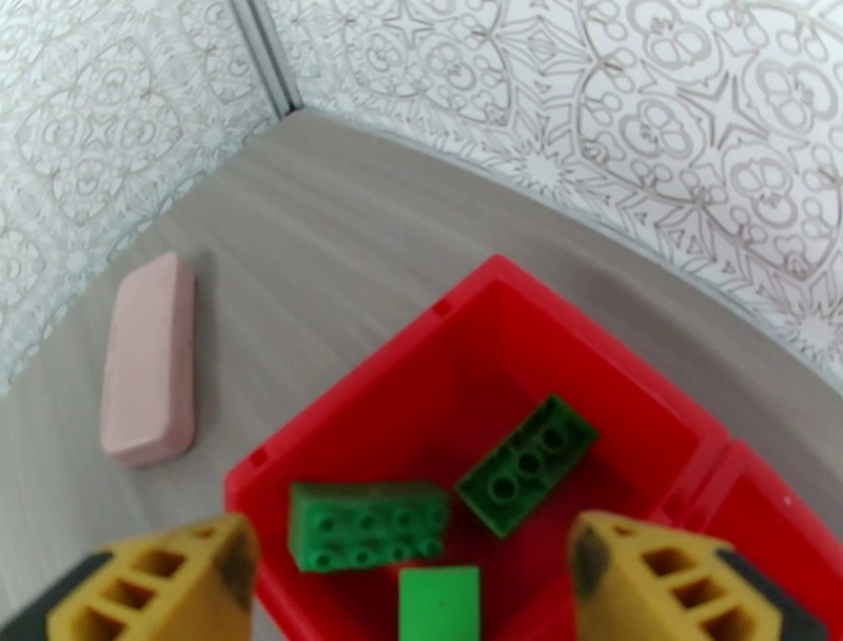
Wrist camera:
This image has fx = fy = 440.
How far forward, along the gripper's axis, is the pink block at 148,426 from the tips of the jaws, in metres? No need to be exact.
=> around 0.11 m
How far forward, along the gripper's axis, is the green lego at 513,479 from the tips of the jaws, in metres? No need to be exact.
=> around 0.07 m
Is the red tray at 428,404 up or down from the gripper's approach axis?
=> down
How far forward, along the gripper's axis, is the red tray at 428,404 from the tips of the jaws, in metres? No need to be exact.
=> around 0.10 m
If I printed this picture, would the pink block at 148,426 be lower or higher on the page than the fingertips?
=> higher
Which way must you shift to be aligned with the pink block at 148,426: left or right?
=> left
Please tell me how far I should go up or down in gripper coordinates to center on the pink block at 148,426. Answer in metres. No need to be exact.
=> 0.07 m down
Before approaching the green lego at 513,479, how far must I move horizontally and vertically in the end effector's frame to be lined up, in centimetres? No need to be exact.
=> 4 cm right, 6 cm down
